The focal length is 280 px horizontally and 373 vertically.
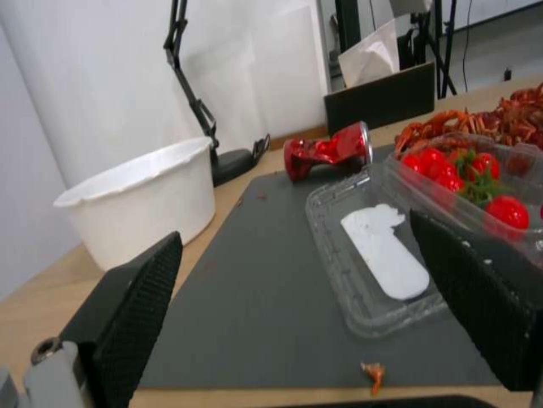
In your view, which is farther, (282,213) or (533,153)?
(282,213)

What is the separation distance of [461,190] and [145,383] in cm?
30.0

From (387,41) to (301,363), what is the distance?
584 mm

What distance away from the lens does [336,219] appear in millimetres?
313

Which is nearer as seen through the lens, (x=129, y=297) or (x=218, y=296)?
(x=129, y=297)

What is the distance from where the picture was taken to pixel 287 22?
0.650 m

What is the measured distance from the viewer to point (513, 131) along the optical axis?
0.326 m

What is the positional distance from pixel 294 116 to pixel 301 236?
1.488 feet

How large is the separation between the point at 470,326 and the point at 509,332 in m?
0.015

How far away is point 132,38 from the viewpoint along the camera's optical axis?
2.560 feet

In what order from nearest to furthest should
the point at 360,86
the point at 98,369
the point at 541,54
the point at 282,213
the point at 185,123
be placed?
the point at 98,369 < the point at 282,213 < the point at 360,86 < the point at 185,123 < the point at 541,54

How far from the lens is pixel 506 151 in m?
0.270

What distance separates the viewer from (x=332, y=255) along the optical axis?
0.262 m

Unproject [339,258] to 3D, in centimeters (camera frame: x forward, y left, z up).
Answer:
(25.5, -6.4, -3.6)

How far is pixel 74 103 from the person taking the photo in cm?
88.3

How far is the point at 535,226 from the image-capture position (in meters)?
0.192

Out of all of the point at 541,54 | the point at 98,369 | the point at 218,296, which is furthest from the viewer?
the point at 541,54

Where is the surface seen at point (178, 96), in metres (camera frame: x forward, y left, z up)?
(0.801, 0.270, 0.244)

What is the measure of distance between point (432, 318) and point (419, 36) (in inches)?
78.97

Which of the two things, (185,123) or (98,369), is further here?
(185,123)

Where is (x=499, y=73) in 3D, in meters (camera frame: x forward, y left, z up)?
(2.299, -1.937, 0.849)

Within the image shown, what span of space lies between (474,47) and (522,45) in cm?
34.5

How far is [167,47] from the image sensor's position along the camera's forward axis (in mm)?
682
